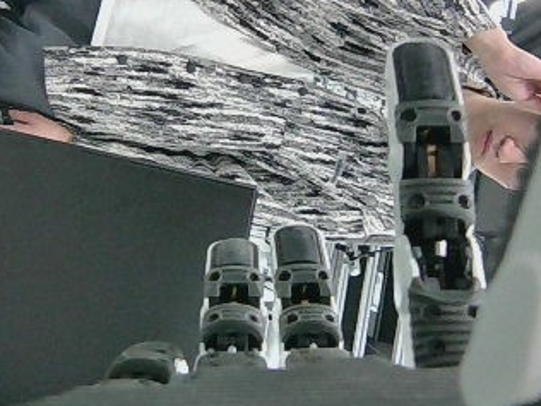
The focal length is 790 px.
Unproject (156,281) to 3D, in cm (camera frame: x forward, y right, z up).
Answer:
(52.2, -7.5, -5.1)

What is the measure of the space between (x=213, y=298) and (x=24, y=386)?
1.174ft

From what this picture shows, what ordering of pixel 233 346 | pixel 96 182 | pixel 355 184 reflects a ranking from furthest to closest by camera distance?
pixel 355 184
pixel 96 182
pixel 233 346

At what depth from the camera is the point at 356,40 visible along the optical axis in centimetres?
105.7

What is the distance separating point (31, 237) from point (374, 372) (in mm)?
438

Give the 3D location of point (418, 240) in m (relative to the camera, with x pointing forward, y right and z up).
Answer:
(0.186, 0.034, -0.009)

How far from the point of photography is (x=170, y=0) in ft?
3.951

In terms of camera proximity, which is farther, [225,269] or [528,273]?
[225,269]

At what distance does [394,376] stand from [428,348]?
6.5 cm

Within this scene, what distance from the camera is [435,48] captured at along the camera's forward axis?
0.212m

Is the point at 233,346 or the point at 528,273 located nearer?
the point at 528,273

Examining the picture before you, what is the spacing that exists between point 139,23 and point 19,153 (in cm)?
75.6

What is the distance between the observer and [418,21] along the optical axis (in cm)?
94.9

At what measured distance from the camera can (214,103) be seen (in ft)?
3.670

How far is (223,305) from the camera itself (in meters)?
0.231

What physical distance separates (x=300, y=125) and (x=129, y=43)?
318 mm

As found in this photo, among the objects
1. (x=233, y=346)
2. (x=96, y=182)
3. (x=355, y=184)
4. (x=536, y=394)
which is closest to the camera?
(x=536, y=394)

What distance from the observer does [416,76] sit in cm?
20.8

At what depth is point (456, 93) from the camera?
20.7 centimetres

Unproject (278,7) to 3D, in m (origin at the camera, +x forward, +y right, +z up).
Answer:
(1.107, 0.011, 0.275)

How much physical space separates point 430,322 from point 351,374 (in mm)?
71

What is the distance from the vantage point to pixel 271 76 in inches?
43.63
